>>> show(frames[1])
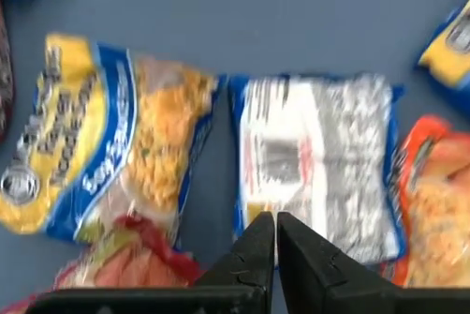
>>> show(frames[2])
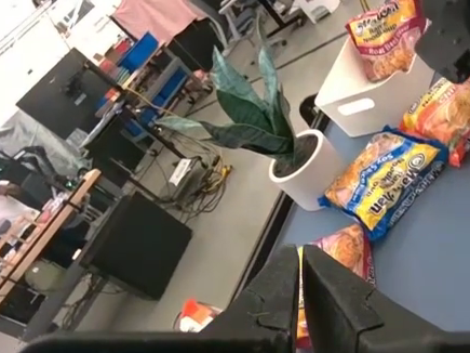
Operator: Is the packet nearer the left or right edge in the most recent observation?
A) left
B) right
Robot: B
